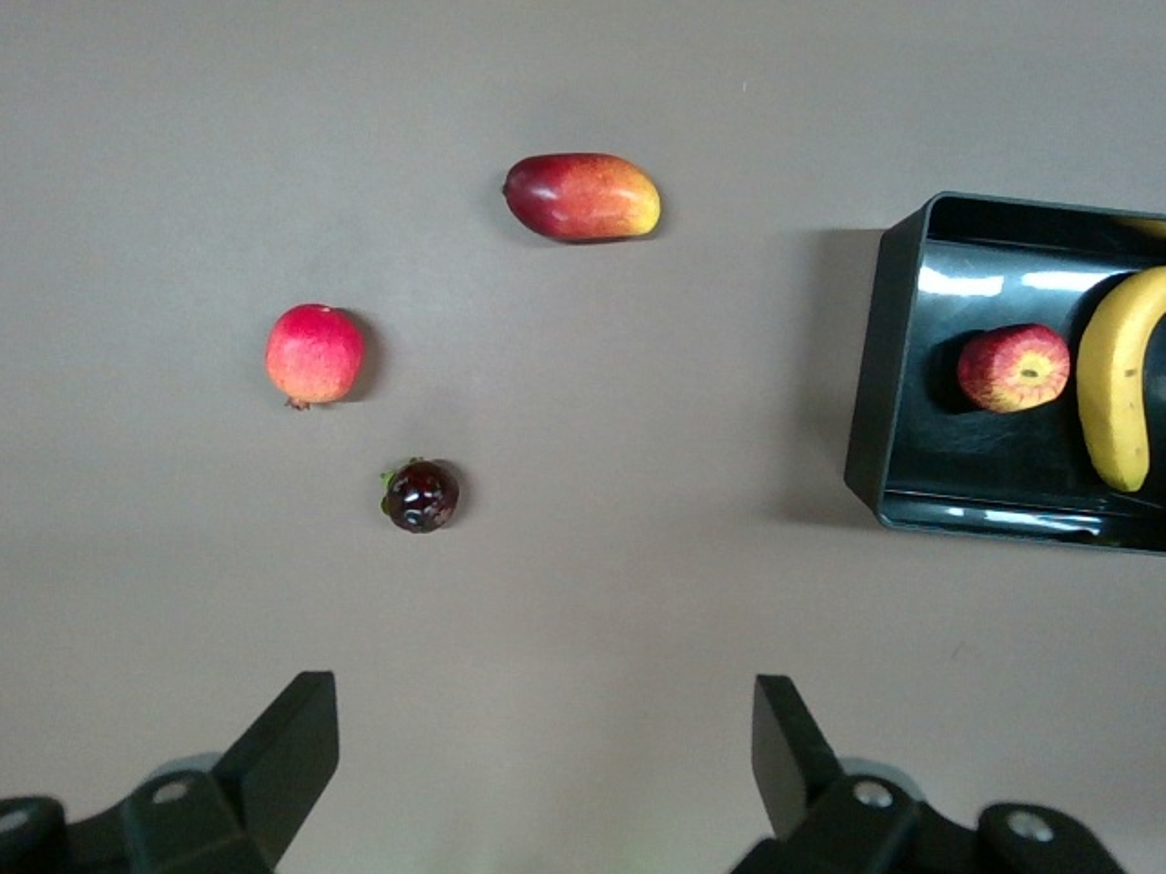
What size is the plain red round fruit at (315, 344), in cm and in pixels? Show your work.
True span ≈ 7.8 cm
Edges: (315, 304), (315, 403)
Span in pixels = 403 − 304 = 99 px
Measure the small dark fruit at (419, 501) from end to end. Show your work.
True span ≈ 6.1 cm
Edges: (419, 459), (419, 532)
Span in pixels = 532 − 459 = 73 px
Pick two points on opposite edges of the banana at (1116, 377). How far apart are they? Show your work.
True span ≈ 16.8 cm
Edges: (1105, 481), (1127, 279)
Span in pixels = √((1127 − 1105)² + (481 − 279)²) = 203 px
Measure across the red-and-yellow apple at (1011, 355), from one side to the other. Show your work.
True span ≈ 6.5 cm
Edges: (1005, 326), (1022, 408)
Span in pixels = √((1022 − 1005)² + (408 − 326)²) = 84 px
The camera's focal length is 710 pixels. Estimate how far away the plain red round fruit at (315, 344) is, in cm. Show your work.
Distance = focal length × true span / span in pixels = 710 × 7.8 / 99 = 55.9 cm
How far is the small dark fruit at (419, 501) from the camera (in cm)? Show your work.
Distance = focal length × true span / span in pixels = 710 × 6.1 / 73 = 59.3 cm
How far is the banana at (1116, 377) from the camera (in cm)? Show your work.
Distance = focal length × true span / span in pixels = 710 × 16.8 / 203 = 58.8 cm
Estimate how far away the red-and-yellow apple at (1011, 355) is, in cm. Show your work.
Distance = focal length × true span / span in pixels = 710 × 6.5 / 84 = 54.9 cm
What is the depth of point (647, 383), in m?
0.61
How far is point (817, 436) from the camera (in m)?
0.62
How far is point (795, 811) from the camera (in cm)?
11.7
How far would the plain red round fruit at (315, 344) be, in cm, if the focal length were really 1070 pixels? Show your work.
Distance = focal length × true span / span in pixels = 1070 × 7.8 / 99 = 84.3 cm
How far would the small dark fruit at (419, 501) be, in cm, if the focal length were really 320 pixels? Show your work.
Distance = focal length × true span / span in pixels = 320 × 6.1 / 73 = 26.7 cm
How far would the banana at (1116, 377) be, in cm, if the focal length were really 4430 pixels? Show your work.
Distance = focal length × true span / span in pixels = 4430 × 16.8 / 203 = 366.6 cm
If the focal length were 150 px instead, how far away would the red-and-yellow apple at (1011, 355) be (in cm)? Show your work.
Distance = focal length × true span / span in pixels = 150 × 6.5 / 84 = 11.6 cm
